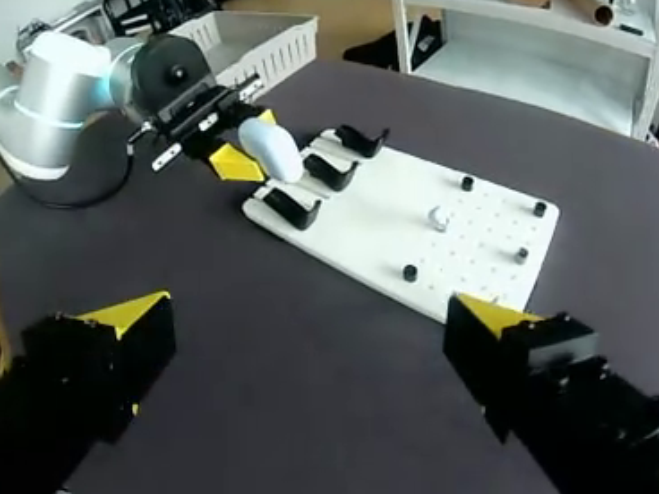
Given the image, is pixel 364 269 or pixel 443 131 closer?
pixel 364 269

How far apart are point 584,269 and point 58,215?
66.7 cm

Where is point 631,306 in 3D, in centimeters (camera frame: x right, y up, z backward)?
(26.5, -7.0, -25.6)

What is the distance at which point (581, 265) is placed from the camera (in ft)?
0.96

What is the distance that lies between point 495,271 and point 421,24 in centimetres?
194.9

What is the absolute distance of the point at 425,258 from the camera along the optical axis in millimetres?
329

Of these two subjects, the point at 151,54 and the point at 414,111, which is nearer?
the point at 151,54

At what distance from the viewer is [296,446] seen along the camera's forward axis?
25.6 centimetres

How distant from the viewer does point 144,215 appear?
43.7 centimetres

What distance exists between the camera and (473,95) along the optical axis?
0.48m

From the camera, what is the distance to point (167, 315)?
10.2cm

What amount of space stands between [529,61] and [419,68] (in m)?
0.59

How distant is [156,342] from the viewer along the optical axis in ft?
0.31

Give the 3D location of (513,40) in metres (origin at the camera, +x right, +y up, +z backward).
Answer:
(0.981, 1.027, -1.589)

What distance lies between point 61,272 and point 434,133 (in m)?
0.51

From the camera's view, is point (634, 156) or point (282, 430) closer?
point (282, 430)

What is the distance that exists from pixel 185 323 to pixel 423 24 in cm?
204.2

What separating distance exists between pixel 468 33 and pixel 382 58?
1.727ft

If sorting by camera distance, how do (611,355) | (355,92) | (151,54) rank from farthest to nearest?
(355,92) > (151,54) > (611,355)

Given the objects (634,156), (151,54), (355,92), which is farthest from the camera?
(355,92)

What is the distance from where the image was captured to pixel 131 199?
1.507ft

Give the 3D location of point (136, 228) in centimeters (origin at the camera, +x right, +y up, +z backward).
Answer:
(-23.6, 1.5, -42.5)

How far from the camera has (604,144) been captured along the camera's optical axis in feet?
1.23
